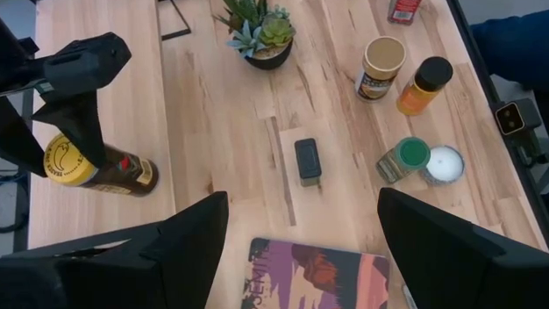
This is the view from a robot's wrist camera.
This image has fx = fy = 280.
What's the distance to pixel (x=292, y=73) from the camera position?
Maybe 53.8 cm.

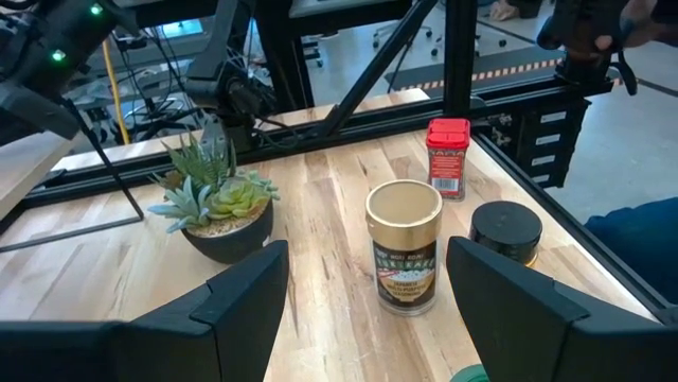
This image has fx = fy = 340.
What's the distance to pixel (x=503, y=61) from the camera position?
Maybe 237.0 cm.

